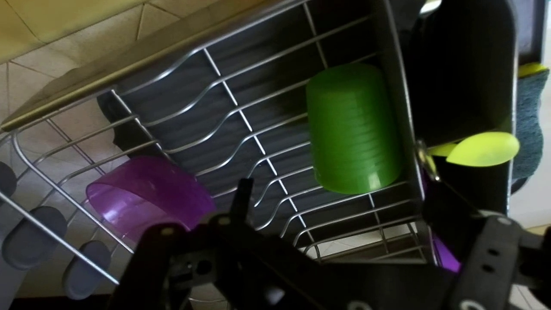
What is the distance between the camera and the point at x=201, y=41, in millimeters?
Roughly 180 millimeters from the viewpoint.
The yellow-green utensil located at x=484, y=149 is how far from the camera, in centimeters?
Somewhere near 18.1 centimeters.
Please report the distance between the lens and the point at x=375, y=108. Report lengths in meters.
0.225 meters, roughly.
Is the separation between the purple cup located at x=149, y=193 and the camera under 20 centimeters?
no
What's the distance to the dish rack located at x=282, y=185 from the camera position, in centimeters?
It's 34.7 centimeters away.
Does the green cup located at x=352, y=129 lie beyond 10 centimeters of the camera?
yes
